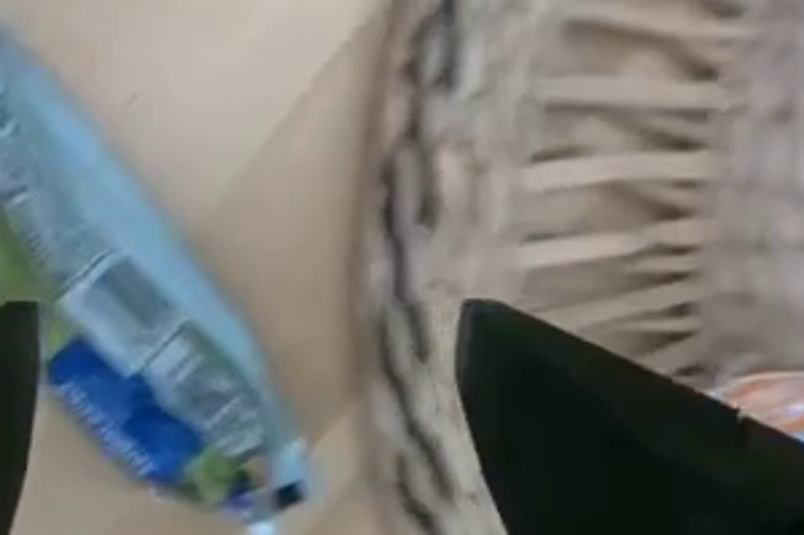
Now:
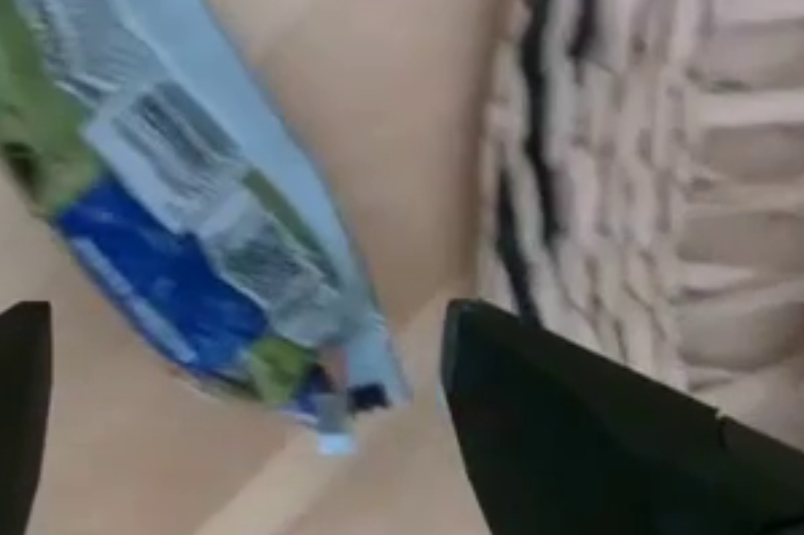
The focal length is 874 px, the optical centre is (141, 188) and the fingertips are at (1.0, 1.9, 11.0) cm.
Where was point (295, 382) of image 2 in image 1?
[228, 484]
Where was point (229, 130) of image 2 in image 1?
[171, 293]
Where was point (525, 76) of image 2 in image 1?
[388, 239]
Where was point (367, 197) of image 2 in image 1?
[277, 341]
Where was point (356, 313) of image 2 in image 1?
[276, 429]
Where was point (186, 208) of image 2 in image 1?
[140, 356]
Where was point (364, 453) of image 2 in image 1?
out of view
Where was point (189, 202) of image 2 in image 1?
[142, 351]
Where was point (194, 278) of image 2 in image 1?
[148, 409]
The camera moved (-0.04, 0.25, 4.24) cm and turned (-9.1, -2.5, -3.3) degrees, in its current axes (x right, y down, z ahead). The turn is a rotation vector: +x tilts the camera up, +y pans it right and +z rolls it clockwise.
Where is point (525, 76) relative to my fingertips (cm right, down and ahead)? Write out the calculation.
Same point in image 1: (388, 239)
Lens distortion: small
Without the rotation = (388, 239) rotated by (9.1, 2.5, 3.3) degrees = (431, 115)
Shift in x = 431 - 525 = -94 px
Pixels from centre = 431 - 141 = 290 px
Depth = (focal length · move right - pixels from centre · move ahead) / shift = (874 · (-0.04) - 290 · 4.24) / (-94) = (-34.96 - 1229.6) / (-94) = -1264.56 / (-94) = 13.5 cm
Right of the camera = (x - centre x) · depth / focal length = (525 - 141) · 13.5 / 874 = 5.9 cm
Down from the camera = (y - centre y) · depth / focal length = (76 - 188) · 13.5 / 874 = -1.7 cm
Offset = (right, down, depth) - fingertips = (5.9, -1.7, 13.5) - (1.0, 1.9, 11.0) = (4.9, -3.6, 2.5) cm
Would closing now pinch that exact spot? no
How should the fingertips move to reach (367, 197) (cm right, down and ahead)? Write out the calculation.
Same point in image 1: (277, 341)
Lens distortion: small
Without the rotation = (277, 341) rotated by (9.1, 2.5, 3.3) degrees = (309, 210)
Shift in x = 309 - 367 = -58 px
Pixels from centre = 309 - 141 = 168 px
Depth = (focal length · move right - pixels from centre · move ahead) / shift = (874 · (-0.04) - 168 · 4.24) / (-58) = (-34.96 - 712.32) / (-58) = -747.28 / (-58) = 12.9 cm
Right of the camera = (x - centre x) · depth / focal length = (367 - 141) · 12.9 / 874 = 3.3 cm
Down from the camera = (y - centre y) · depth / focal length = (197 - 188) · 12.9 / 874 = 0.1 cm
Offset = (right, down, depth) - fingertips = (3.3, 0.1, 12.9) - (1.0, 1.9, 11.0) = (2.3, -1.8, 1.9) cm
Would closing now pinch that exact spot? no
